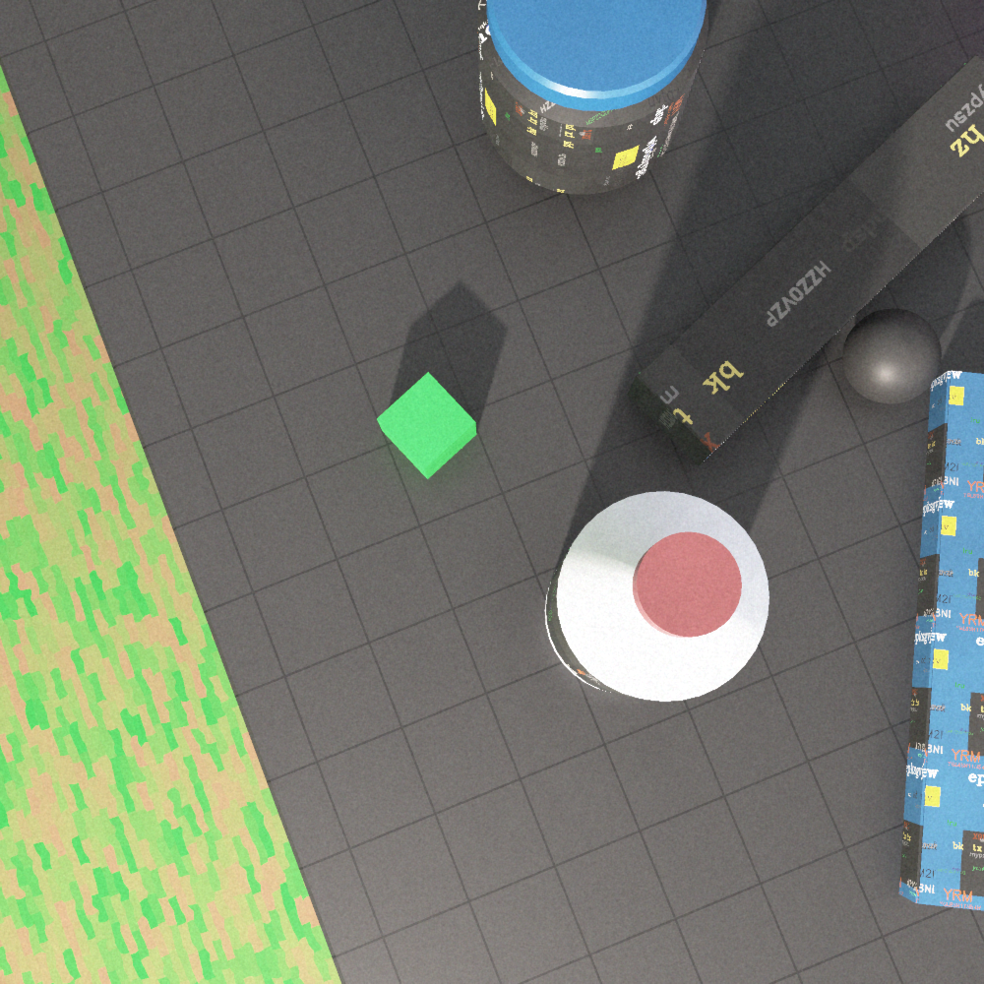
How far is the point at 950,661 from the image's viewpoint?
542 mm

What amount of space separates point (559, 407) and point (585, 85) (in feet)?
0.466

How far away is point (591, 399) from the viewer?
0.580m

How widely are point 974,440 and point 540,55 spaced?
23.6 cm

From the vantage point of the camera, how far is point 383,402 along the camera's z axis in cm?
58.0

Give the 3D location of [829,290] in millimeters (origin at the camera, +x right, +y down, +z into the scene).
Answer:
(137, -82, 547)

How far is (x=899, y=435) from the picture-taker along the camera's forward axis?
22.75 inches

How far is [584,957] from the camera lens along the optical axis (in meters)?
0.550

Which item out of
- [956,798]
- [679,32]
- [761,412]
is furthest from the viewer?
[761,412]

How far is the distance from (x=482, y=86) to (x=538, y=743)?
0.897 feet

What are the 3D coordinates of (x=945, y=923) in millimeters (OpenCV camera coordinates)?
(186, 177, 551)

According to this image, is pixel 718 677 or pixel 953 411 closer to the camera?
pixel 718 677

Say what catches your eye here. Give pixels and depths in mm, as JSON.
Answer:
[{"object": "box", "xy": [820, 272], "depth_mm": 548}, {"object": "ball", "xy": [891, 355], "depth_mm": 543}]

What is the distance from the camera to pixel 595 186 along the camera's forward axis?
0.577 meters

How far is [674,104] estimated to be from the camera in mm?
527

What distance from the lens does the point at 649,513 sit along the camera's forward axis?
16.85 inches

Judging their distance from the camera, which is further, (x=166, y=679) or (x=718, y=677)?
(x=166, y=679)

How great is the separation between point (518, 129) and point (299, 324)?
12.7 centimetres
